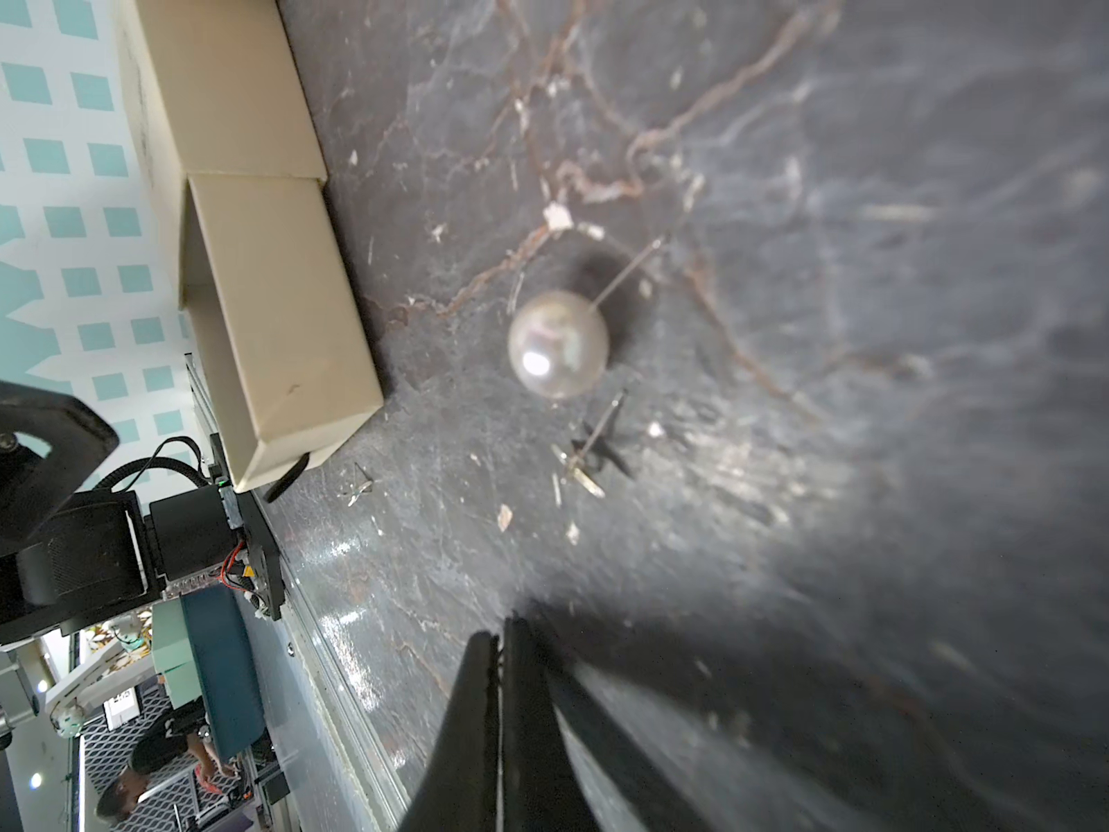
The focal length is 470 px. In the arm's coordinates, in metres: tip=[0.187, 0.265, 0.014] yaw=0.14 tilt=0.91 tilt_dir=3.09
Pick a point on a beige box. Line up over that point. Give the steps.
Beige box: at (211, 88)
Where the gripper would land: (523, 651)
Gap right in the image ≈ -0.091 m
Gap up in the image ≈ 0.111 m
Image right, in the arm's axes = (cos(yaw), sin(yaw)) = (cos(0.14), sin(0.14)) = (0.990, 0.140)
Image up, in the arm's axes = (-sin(yaw), cos(yaw)) = (-0.140, 0.990)
Move = gap right × image right + gap up × image up = -0.091 × (0.990, 0.140) + 0.111 × (-0.140, 0.990) = (-0.106, 0.097) m
Goal = tip + move = (0.187, 0.265) + (-0.106, 0.097) = (0.081, 0.362) m
Length of the move = √((-0.106)² + 0.097²) = 0.144 m
Lined up before moving (within 0.02 m)? 0.144 ≥ 0.02, so no
